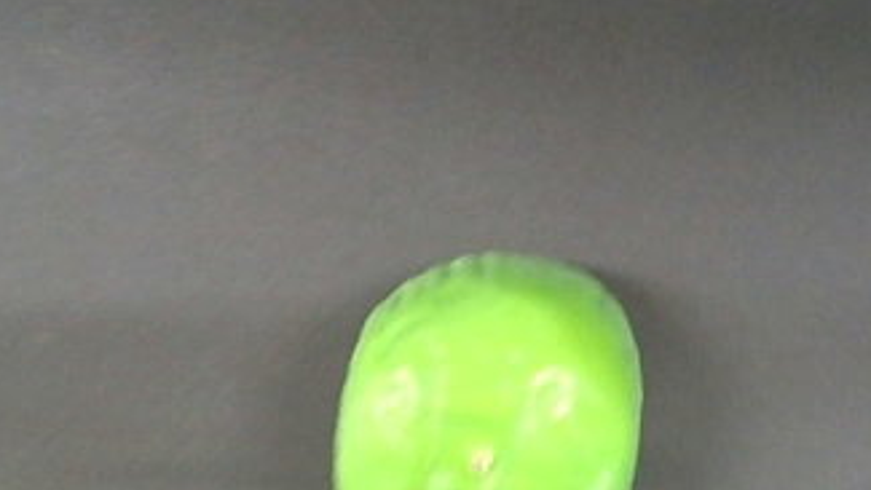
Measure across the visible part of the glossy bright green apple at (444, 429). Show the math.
Physical size ≈ 6.1 cm
Edge pixels: (339, 429), (636, 429)
Size in the image = 636 - 339 = 297 px
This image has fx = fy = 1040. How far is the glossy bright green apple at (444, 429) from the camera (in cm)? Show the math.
Distance = focal length × physical size / size in the image = 1040 × 6.1 / 297 = 21.4 cm
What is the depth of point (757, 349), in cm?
26.0
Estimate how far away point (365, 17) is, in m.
0.263
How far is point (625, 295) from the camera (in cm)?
26.1
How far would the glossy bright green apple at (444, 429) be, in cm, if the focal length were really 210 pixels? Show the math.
Distance = focal length × physical size / size in the image = 210 × 6.1 / 297 = 4.3 cm
